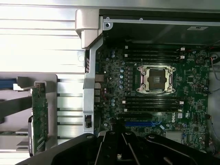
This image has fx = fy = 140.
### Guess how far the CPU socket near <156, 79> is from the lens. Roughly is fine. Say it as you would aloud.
Thirty-five centimetres.

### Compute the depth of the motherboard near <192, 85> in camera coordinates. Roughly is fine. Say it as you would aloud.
Thirty-six centimetres.

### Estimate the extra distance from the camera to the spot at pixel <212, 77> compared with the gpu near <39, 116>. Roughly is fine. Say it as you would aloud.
Five centimetres.

